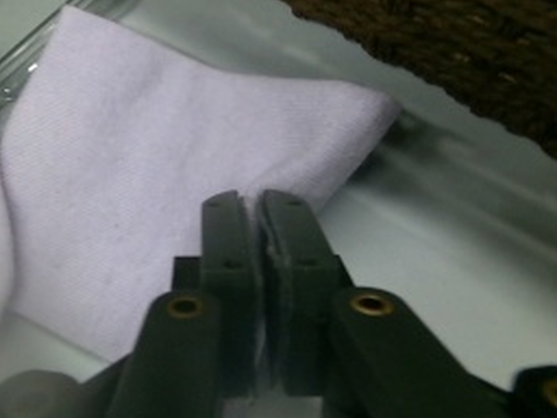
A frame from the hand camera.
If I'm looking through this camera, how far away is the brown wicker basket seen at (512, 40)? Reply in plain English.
I'd estimate 11.0 cm.
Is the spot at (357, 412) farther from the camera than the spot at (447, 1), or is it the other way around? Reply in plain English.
The spot at (447, 1) is farther.
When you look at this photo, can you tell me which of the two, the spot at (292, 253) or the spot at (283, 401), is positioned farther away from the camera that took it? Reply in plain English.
Looks like the spot at (283, 401).
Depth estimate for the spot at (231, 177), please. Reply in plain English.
Close to 10.1 cm.
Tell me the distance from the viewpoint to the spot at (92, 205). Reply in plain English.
10.2 cm, roughly.
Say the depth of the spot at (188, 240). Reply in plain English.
9.8 cm.
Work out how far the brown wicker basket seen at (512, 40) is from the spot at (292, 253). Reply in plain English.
7.3 cm
